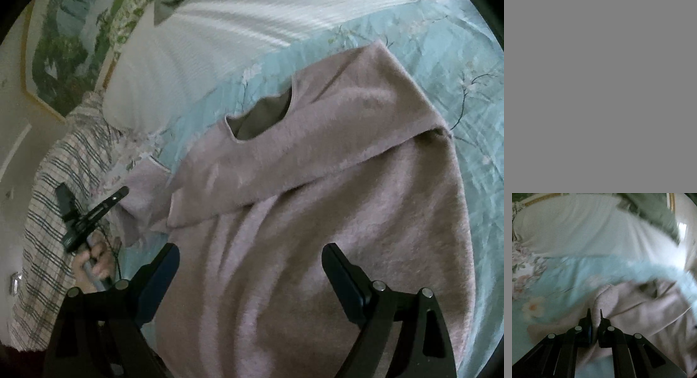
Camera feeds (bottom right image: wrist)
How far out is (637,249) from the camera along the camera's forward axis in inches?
18.00

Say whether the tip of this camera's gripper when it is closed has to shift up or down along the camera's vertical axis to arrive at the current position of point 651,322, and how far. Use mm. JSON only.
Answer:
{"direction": "down", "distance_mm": 79}

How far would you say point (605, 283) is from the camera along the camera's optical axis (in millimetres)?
329

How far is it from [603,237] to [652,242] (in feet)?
1.061

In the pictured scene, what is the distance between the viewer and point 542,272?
306mm

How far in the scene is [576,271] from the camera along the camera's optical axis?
0.340 m

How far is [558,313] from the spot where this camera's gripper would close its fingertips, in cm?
14.7

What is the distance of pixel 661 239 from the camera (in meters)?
0.465

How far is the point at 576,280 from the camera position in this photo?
0.310 meters

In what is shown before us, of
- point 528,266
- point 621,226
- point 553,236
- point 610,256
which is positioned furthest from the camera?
point 610,256

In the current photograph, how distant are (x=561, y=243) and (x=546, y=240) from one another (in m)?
0.080

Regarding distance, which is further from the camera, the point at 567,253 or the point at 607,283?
the point at 567,253

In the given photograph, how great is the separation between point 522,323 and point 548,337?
0.214 m

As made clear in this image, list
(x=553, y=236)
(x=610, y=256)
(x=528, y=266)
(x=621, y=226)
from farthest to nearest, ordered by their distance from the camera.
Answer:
(x=610, y=256)
(x=621, y=226)
(x=553, y=236)
(x=528, y=266)

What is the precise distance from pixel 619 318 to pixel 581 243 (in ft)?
1.172

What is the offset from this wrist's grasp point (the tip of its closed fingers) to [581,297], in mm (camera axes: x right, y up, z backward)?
(-56, 3, -139)

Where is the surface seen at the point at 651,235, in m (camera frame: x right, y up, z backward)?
(0.303, 0.312, -0.429)

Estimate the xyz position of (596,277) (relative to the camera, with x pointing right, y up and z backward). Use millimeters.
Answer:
(-30, 30, -340)

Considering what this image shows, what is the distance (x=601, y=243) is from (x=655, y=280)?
0.323m

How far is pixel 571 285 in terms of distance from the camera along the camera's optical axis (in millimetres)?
291

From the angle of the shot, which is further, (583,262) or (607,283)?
(583,262)

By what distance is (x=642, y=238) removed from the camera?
427 millimetres

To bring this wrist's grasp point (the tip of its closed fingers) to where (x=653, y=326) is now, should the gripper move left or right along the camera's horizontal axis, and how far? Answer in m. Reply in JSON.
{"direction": "right", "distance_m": 0.181}

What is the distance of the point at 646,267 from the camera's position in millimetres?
481

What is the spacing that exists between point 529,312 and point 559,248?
12.56 inches

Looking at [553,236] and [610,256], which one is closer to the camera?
[553,236]

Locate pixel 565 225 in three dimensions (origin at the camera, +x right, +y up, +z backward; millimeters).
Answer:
(-164, 271, -298)
